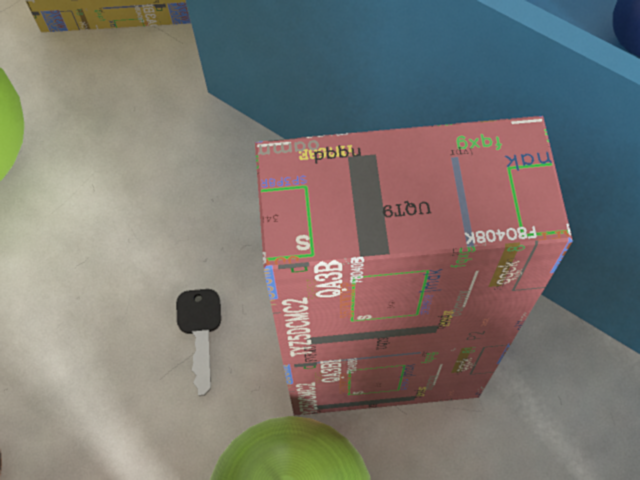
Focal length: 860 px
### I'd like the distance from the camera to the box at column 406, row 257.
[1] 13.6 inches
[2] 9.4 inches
2

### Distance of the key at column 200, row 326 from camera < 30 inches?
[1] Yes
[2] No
1

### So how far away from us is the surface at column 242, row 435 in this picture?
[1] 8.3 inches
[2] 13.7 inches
2

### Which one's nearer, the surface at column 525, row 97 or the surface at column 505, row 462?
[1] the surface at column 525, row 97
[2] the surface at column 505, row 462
1

